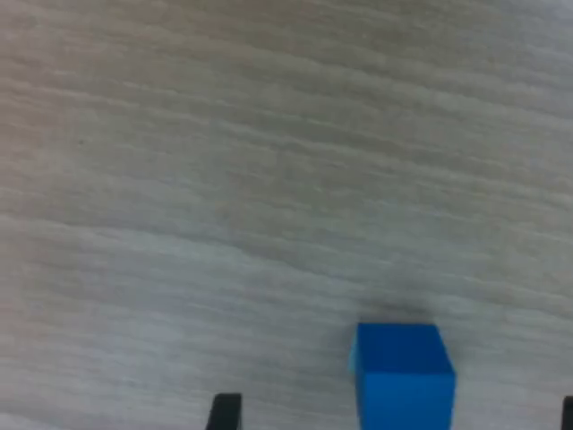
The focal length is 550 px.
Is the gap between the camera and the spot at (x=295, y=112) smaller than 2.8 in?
No
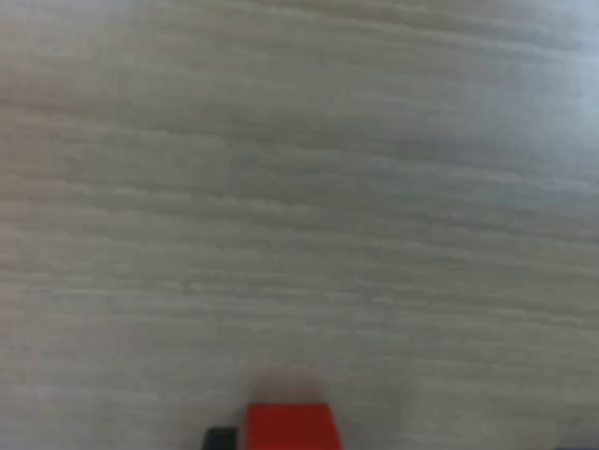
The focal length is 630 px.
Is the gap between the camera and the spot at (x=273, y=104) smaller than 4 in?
No
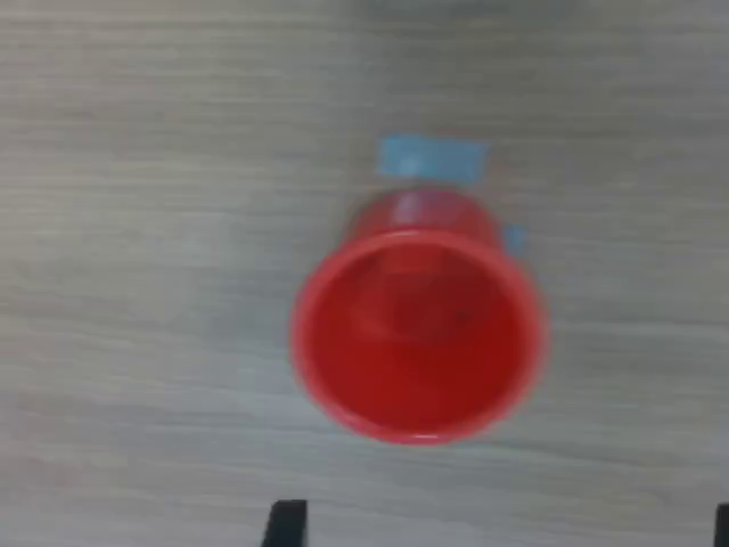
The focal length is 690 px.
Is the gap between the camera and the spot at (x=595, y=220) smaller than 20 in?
Yes
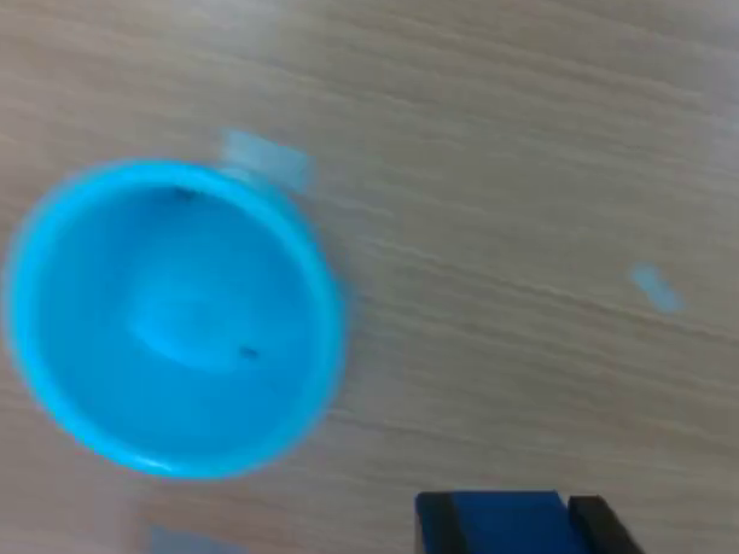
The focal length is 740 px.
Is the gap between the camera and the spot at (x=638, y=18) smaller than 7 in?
No
